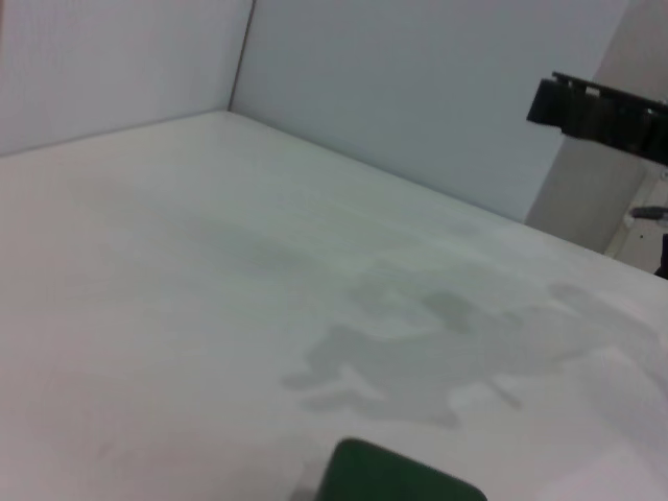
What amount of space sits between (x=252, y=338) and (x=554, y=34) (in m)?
0.50

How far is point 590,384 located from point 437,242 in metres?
0.20

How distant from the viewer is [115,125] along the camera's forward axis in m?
0.58

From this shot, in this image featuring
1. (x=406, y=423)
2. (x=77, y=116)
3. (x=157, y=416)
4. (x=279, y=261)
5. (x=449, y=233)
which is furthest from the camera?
(x=449, y=233)

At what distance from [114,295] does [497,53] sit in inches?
20.01

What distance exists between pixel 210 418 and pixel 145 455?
0.04 m

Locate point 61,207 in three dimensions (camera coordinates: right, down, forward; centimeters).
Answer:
(-17.7, -3.1, 42.7)

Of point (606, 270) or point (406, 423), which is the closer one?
point (406, 423)

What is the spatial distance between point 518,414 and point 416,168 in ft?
1.40

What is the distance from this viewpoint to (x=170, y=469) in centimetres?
25.7

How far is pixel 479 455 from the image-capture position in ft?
1.07

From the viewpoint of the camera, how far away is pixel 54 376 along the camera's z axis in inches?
11.18

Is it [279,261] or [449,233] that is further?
[449,233]

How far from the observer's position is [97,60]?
51.9 cm

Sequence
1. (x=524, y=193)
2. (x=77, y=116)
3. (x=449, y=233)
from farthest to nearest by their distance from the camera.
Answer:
(x=524, y=193) > (x=449, y=233) > (x=77, y=116)

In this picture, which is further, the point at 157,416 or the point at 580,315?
the point at 580,315

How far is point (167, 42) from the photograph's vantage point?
0.60 meters

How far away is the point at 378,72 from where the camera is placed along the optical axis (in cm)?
72.6

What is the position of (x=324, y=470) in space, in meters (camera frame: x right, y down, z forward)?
(-0.001, 0.096, 0.281)

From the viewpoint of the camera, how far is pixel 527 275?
0.59m

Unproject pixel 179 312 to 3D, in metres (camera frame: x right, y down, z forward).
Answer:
(-0.083, 0.034, 0.359)

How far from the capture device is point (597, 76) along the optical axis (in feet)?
2.29

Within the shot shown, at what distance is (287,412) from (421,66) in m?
0.51
